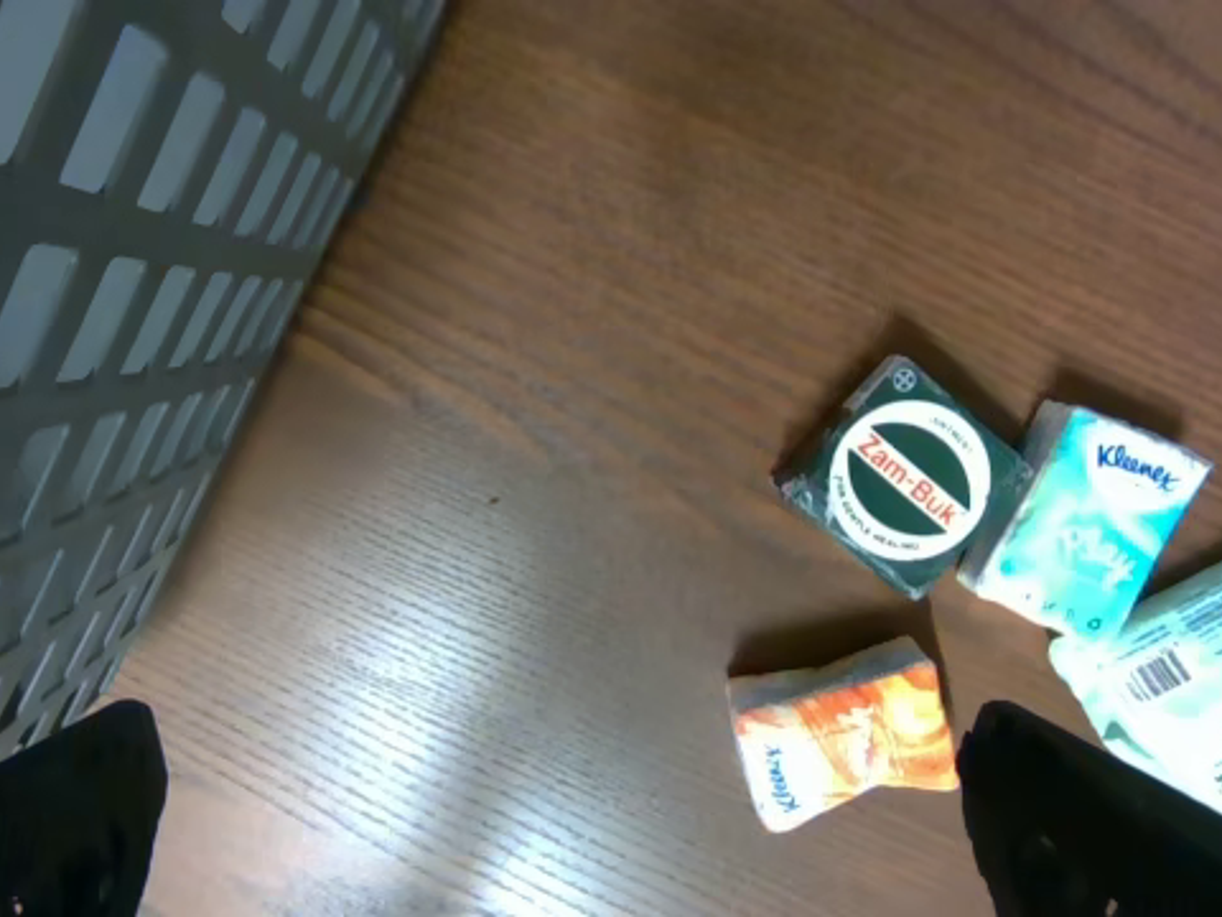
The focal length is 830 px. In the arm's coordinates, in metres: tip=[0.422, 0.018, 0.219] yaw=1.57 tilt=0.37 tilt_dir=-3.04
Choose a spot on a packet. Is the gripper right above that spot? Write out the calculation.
Packet: pixel (1218, 691)
Spot straight below the gripper: (573, 495)
Offset right in the image ~ 0.226 m
Offset up in the image ~ -0.061 m
Image right, in the arm's axes = (cos(yaw), sin(yaw)) = (cos(1.57), sin(1.57)) = (0.001, 1.000)
Image up, in the arm's axes = (-sin(yaw), cos(yaw)) = (-1.000, 0.001)
Move = offset right * image right + offset up * image up = 0.226 * (0.001, 1.000) + (-0.061) * (-1.000, 0.001) = (0.061, 0.226) m
Target = tip + move = (0.422, 0.018) + (0.061, 0.226) = (0.483, 0.244) m
Length of the move = sqrt(0.061**2 + 0.226**2) = 0.234 m
Lined up (within 0.02 m)? 0.234 >= 0.02, so no
